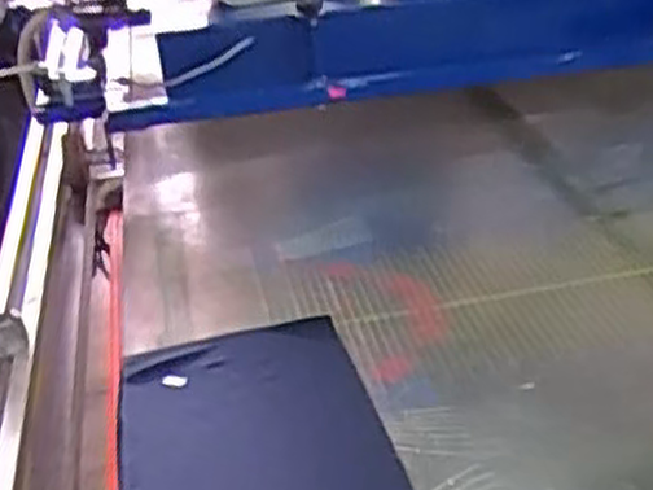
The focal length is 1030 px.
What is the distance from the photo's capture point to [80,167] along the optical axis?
141.2cm

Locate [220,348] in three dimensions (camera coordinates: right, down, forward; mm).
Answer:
(-96, 96, 961)

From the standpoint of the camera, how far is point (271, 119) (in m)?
1.544

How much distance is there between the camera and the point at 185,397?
92.4 centimetres

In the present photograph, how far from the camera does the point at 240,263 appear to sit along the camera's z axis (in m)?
1.147

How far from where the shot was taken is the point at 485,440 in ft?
2.603

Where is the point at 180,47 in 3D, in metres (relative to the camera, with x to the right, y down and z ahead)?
(-0.213, -0.291, 1.592)

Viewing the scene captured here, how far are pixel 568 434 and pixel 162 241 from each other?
2.052 ft

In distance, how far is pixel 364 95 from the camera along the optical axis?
153.8cm

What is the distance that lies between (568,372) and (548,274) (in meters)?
0.173

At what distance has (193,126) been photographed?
159.3 cm

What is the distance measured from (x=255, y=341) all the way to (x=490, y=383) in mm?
234

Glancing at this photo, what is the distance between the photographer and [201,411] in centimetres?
91.0

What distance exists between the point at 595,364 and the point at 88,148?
85.5 cm

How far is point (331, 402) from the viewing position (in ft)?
2.866

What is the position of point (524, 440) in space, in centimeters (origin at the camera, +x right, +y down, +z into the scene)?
(15.5, 15.3, 79.0)

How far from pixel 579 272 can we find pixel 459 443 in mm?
315

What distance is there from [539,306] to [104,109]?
72.7 centimetres
